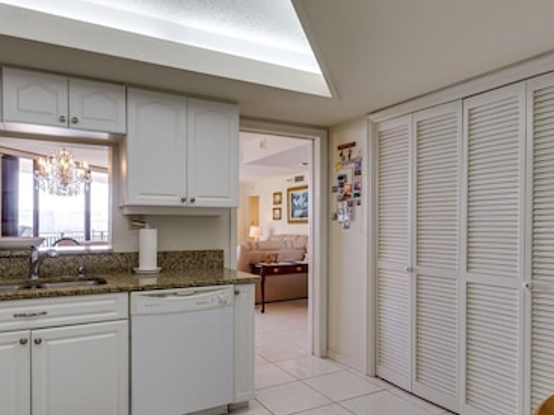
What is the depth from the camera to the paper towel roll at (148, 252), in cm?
276.2
